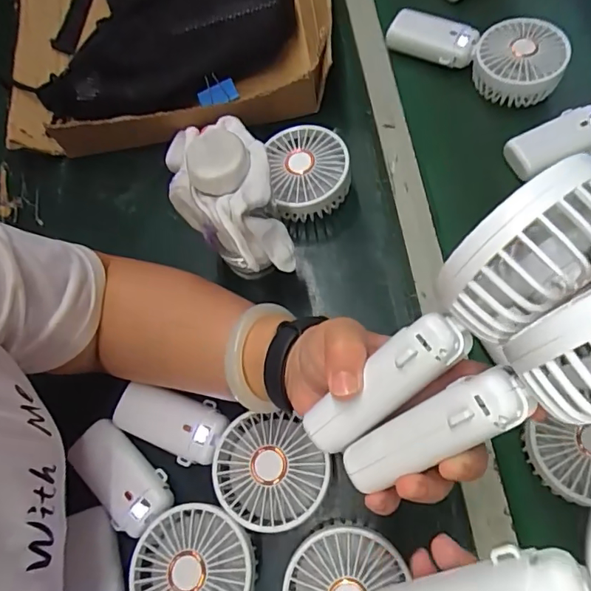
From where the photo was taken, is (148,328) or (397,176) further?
(397,176)

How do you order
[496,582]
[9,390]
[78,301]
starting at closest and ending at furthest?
[496,582]
[9,390]
[78,301]

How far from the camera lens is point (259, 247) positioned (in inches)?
14.70

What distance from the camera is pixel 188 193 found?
0.353 metres

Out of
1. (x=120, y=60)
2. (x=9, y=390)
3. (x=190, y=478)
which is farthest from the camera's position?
(x=120, y=60)

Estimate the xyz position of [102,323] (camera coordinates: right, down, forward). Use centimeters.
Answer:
(-14.6, 2.1, 37.6)

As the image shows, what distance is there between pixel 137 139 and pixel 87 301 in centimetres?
21.5

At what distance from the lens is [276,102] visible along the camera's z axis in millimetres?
474

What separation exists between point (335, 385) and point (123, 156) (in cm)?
38.8

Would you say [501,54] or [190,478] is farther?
[501,54]

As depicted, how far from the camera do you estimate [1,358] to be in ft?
0.970

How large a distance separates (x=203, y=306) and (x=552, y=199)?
243 mm

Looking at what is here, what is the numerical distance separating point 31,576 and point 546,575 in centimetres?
25.0

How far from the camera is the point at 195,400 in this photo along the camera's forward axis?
15.98 inches

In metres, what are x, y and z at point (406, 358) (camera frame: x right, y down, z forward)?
(0.052, 0.030, 0.233)

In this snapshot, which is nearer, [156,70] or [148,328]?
[148,328]

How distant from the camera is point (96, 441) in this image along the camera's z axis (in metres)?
0.404

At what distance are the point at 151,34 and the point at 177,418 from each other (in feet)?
1.237

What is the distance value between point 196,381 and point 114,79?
32.8 centimetres

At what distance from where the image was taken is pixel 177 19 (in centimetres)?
50.6

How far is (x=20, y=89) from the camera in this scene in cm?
52.8

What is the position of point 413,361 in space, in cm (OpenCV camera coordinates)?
(5.6, 3.1, 23.5)

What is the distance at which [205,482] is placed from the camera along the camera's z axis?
394 mm
